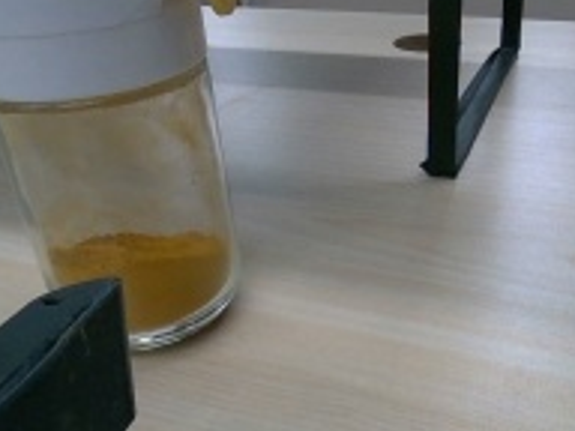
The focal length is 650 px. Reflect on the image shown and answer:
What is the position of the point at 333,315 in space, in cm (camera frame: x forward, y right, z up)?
(26.0, 1.9, -4.0)

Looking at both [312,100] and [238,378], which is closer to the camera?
[238,378]

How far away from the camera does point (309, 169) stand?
38.1 centimetres

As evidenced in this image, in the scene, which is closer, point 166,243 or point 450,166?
point 166,243

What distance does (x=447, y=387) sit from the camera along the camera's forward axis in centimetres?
22.0

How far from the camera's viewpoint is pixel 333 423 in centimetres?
21.1

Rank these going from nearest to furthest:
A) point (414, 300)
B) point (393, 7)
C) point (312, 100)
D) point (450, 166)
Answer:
1. point (414, 300)
2. point (450, 166)
3. point (312, 100)
4. point (393, 7)

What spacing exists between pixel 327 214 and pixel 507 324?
117 millimetres

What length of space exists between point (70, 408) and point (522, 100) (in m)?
0.429

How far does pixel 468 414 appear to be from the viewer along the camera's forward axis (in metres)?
0.208

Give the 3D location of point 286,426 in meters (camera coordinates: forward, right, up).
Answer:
(0.212, 0.000, -0.070)

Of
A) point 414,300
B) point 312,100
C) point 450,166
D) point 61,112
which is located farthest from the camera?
point 312,100

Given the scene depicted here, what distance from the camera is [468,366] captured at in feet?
0.748

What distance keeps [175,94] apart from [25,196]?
62mm

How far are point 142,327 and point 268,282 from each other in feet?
0.209

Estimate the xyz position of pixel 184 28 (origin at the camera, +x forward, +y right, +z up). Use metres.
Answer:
(0.210, -0.031, 0.058)

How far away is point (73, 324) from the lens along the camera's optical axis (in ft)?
0.268

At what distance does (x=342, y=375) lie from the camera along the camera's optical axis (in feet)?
0.754

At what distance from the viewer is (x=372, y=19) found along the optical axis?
67.1 centimetres

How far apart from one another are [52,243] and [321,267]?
114mm

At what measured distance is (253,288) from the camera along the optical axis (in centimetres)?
28.1

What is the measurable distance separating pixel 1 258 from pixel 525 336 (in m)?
0.241

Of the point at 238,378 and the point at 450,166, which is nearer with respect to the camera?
the point at 238,378
